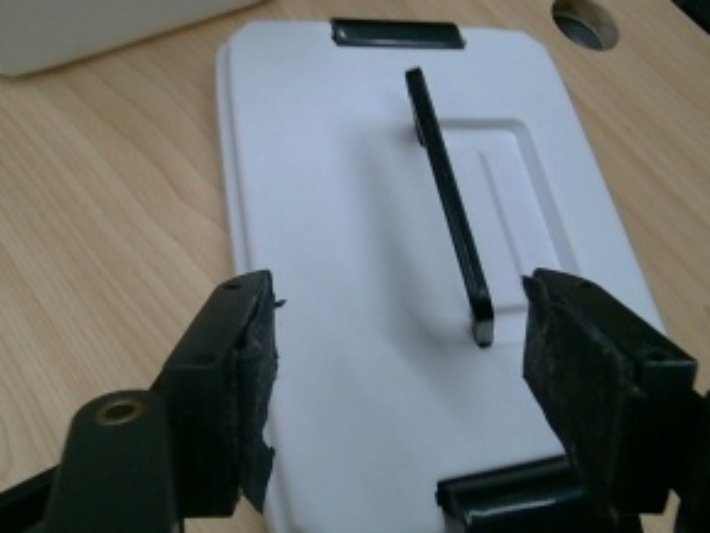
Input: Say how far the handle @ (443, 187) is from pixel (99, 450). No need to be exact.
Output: 16cm
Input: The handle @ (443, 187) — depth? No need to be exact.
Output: 20cm
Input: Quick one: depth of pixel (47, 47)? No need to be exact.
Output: 23cm
